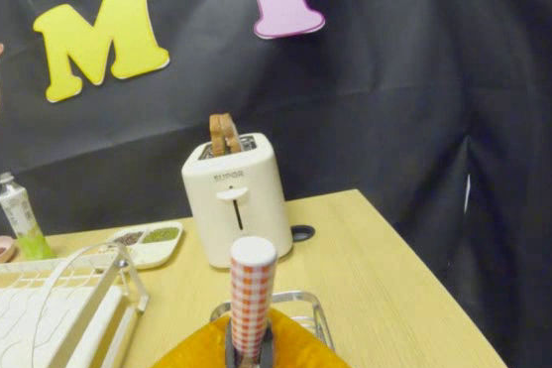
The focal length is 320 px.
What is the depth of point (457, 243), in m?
0.808
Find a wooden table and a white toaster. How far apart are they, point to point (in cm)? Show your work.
Wooden table: at (398, 303), depth ≈ 29.3 cm
White toaster: at (236, 196), depth ≈ 39.2 cm
Offset across the image ≈ 21.6 cm
Depth offset = 39.2 - 29.3 = 9.9 cm
Straight-line distance = sqrt(offset across the image^2 + depth offset^2) = sqrt(21.6^2 + 9.9^2) = 23.8 cm
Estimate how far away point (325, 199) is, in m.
0.663
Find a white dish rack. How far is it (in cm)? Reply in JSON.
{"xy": [24, 322], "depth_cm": 32.5}
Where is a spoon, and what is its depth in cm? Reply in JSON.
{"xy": [253, 292], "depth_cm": 9.0}
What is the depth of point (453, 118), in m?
0.698
